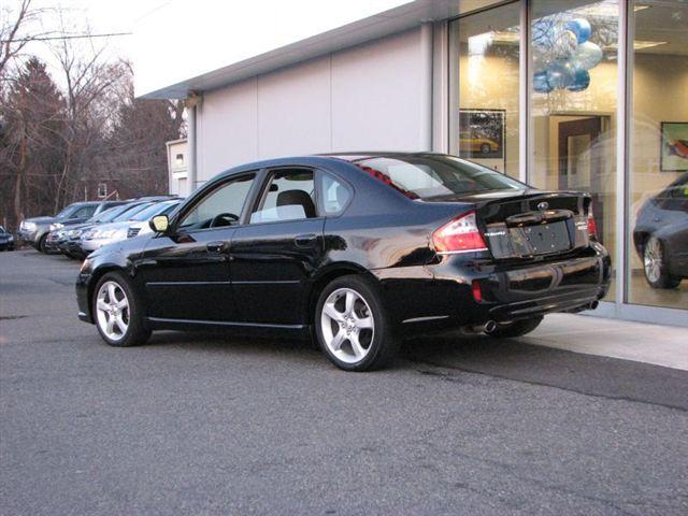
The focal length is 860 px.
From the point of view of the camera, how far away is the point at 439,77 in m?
12.0

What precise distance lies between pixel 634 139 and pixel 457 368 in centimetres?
409

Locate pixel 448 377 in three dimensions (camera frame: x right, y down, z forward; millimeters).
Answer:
(750, 858, 6156)

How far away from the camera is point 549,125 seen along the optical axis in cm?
1044

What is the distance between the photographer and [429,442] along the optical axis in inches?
182

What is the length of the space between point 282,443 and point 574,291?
2.67m

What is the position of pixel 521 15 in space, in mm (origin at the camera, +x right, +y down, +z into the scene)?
(2182, -2973, 10547)

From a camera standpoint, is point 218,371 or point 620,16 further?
point 620,16

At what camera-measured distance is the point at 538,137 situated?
34.6 ft

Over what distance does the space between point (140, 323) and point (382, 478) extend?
13.9 feet

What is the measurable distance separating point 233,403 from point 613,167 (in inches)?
222

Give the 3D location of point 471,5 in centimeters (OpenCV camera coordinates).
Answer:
(162, -321, 1095)

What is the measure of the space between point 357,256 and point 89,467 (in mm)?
2453

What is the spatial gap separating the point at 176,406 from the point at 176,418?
0.30m

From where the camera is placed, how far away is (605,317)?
9125mm

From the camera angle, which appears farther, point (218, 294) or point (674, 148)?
point (674, 148)

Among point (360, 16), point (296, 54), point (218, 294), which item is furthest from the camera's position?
point (296, 54)

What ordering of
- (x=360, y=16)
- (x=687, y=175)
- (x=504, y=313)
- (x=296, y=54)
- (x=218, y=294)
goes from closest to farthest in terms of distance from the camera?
1. (x=504, y=313)
2. (x=218, y=294)
3. (x=687, y=175)
4. (x=360, y=16)
5. (x=296, y=54)

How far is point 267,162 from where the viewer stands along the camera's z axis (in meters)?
7.12

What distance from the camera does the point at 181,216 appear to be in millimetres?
7562

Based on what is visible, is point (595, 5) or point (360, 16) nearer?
point (595, 5)

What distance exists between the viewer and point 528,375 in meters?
6.11

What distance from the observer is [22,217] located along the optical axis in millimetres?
50188
